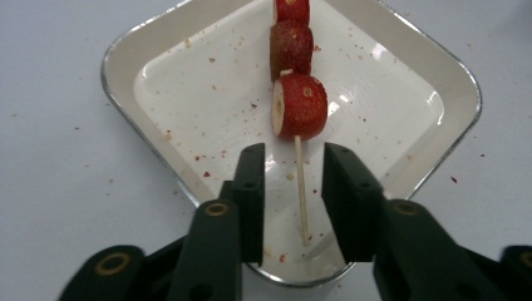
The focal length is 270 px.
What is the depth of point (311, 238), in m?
0.12
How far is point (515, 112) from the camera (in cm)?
15.8
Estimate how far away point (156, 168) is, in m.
0.13
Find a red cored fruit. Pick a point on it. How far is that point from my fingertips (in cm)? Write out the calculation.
Where the fingertips would meet: at (289, 168), depth ≈ 11.4 cm
Red cored fruit: at (290, 34), depth ≈ 13.0 cm
Forward = object depth − fingertip depth = 13.0 − 11.4 = 1.6 cm
Right of the fingertips ≈ 0.2 cm
Down from the fingertips ≈ -6.3 cm
Straight-line distance = √(forward² + right² + down²) = √(1.6² + 0.2² + (-6.3)²) = 6.5 cm
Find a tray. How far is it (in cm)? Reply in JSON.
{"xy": [185, 69], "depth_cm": 15.0}
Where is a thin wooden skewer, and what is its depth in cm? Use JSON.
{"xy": [296, 138], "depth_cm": 10.3}
